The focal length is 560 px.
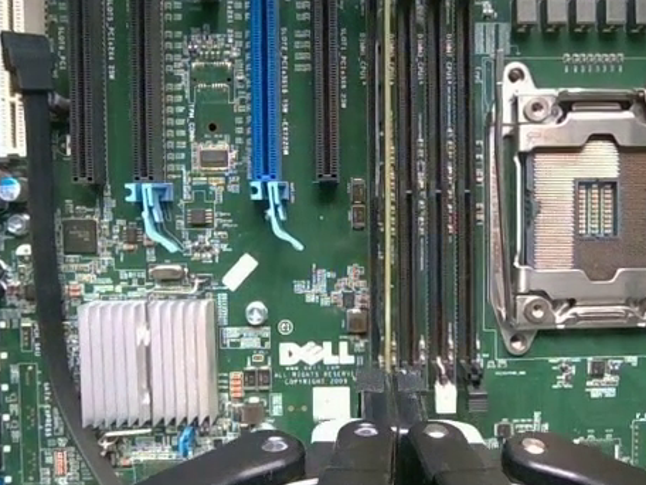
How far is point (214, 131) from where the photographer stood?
0.640 feet

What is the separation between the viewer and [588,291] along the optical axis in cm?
19.1

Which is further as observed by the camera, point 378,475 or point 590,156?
point 590,156

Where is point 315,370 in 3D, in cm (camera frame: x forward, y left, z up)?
(20.0, 0.3, -4.5)

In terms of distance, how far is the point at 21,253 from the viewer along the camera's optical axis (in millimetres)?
200

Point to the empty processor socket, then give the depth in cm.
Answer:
(597, 204), 19.1 cm

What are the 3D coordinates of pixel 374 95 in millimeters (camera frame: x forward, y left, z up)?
(191, -18, 51)

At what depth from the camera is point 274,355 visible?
7.87 inches

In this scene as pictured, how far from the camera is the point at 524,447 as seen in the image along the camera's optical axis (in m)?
0.099

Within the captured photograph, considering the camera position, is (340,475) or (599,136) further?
(599,136)

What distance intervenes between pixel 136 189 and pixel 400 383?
0.342 ft

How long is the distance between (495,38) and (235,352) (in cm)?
14.3

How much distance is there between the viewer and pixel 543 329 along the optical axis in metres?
0.192

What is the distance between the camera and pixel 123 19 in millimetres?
194

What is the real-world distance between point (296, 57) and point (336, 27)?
0.017 metres

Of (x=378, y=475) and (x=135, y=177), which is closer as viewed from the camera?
(x=378, y=475)

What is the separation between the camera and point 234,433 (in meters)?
0.202

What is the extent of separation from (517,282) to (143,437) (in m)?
0.141
